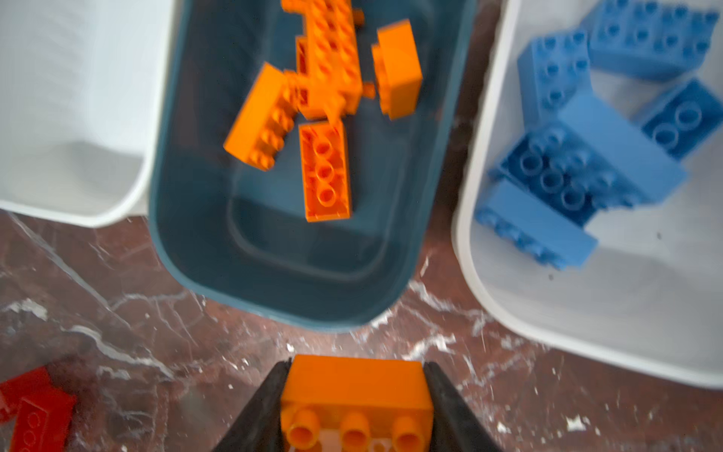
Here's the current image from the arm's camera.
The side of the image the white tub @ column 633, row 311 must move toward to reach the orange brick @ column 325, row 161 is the left.
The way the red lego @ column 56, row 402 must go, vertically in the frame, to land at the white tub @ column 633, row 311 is up.
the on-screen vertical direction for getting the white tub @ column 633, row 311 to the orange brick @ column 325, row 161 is up
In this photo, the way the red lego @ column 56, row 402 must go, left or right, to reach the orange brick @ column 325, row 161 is right.
